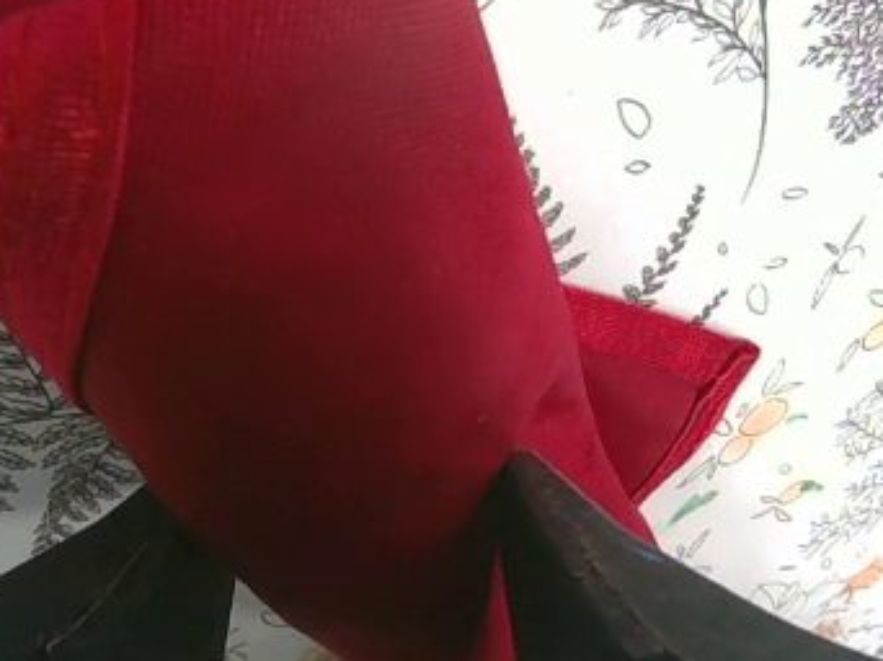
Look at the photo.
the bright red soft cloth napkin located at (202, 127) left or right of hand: left
